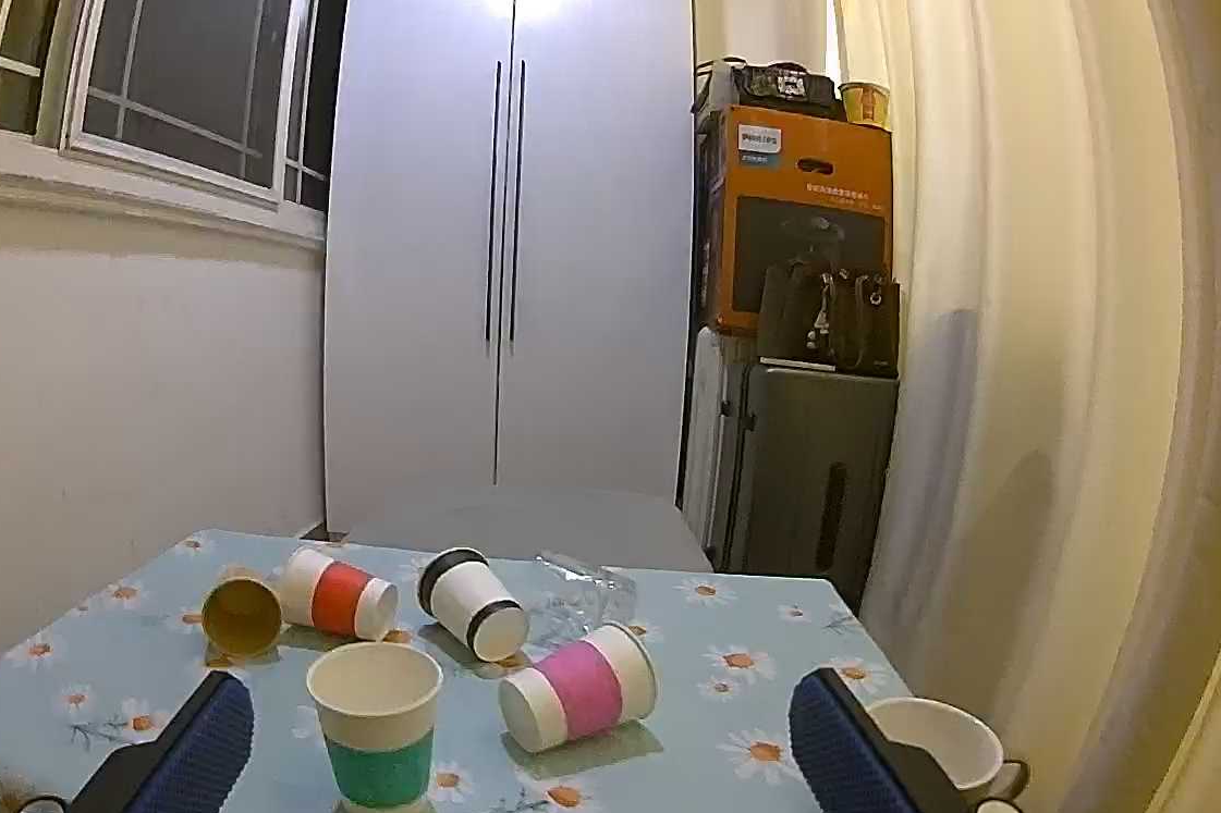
Suppose the red-banded cup at pixel (340, 595) were placed in the green-banded paper cup at pixel (378, 731)'s spot. Would it appear larger in the camera image than it does now? Answer: yes
Which direction, as seen by the camera, would carry the pink-banded cup at pixel (580, 688) toward the red-banded cup at pixel (340, 595) rather than away from it: right or left? Answer: left
Suppose you trimmed away the right half of the picture. Would most of the green-banded paper cup at pixel (378, 731) remain? Answer: yes
With the camera turning rightward, would whatever is at the centre of the current view leave the shot later or earlier than the red-banded cup at pixel (340, 595)? Answer: later
Using only one horizontal arrow key, which one, right or left, walks a crosshair from the plain brown cup at pixel (244, 614) onto the black-banded white cup at pixel (473, 606)? Answer: right
